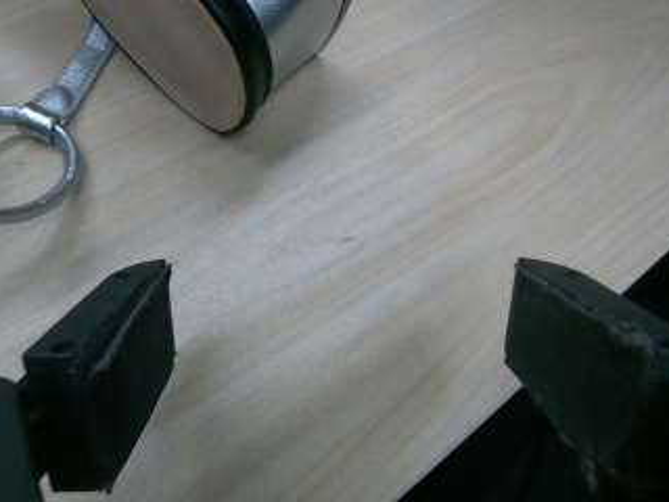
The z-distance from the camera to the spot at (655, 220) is 0.155 m.
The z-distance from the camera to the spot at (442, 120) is 0.161 m.
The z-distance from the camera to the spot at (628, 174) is 0.162 m.
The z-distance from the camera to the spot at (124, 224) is 0.126 m.
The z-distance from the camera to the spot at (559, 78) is 0.179 m.
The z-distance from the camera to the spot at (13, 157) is 0.129 m.
